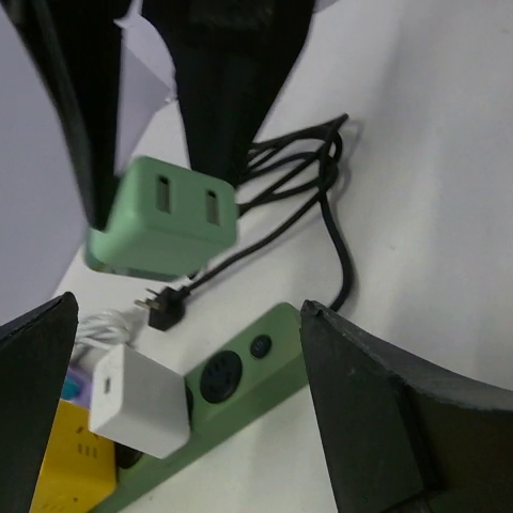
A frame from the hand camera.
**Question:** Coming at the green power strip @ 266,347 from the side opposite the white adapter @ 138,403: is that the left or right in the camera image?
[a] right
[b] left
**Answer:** [a] right

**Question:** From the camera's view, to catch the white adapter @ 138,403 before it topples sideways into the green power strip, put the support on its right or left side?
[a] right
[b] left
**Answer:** [a] right

